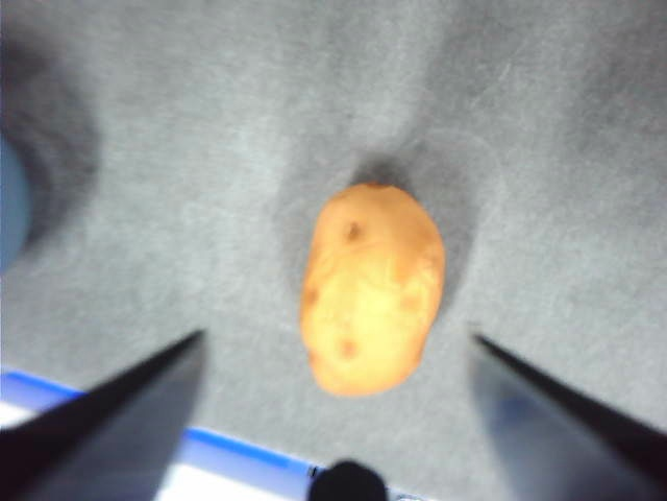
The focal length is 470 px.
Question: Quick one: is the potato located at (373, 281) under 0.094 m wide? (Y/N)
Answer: Y

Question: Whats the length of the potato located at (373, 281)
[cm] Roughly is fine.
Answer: 9 cm

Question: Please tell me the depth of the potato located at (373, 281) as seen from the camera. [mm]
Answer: 184 mm

